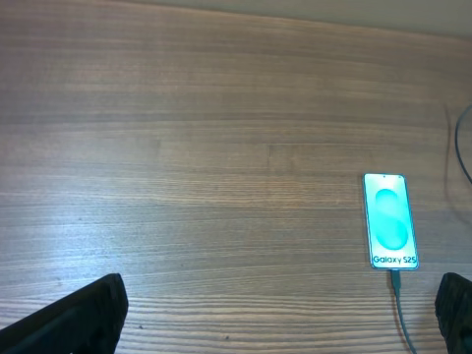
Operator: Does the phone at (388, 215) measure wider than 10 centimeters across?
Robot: Nope.
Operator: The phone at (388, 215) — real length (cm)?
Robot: Roughly 14.3 centimeters.
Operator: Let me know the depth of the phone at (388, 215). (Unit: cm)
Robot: Roughly 47.8 centimeters.
